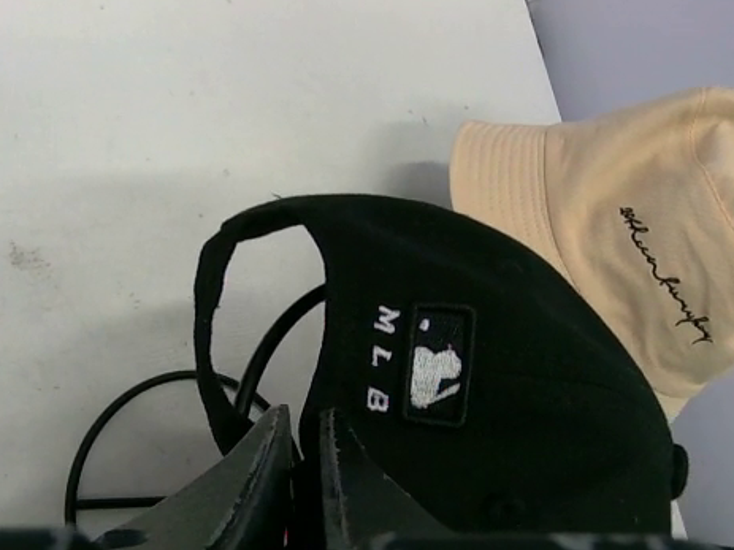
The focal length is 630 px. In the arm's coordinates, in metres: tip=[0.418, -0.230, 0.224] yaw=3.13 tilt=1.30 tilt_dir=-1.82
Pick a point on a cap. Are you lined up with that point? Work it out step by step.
Cap: pixel (679, 206)
Where the gripper would land if lowered straight down: (58, 484)
Gap right in the picture ≈ 0.252 m
Gap up in the picture ≈ 0.156 m
Picture right, in the arm's axes = (cos(yaw), sin(yaw)) = (cos(3.13), sin(3.13)) = (-1.000, 0.012)
Picture up, in the arm's axes = (-sin(yaw), cos(yaw)) = (-0.012, -1.000)
Move = gap right × picture right + gap up × picture up = 0.252 × (-1.000, 0.012) + 0.156 × (-0.012, -1.000) = (-0.254, -0.153) m
Goal = tip + move = (0.418, -0.230) + (-0.254, -0.153) = (0.164, -0.383) m
Length of the move = √((-0.254)² + (-0.153)²) = 0.297 m
Lined up (within 0.02 m)? 0.297 ≥ 0.02, so no
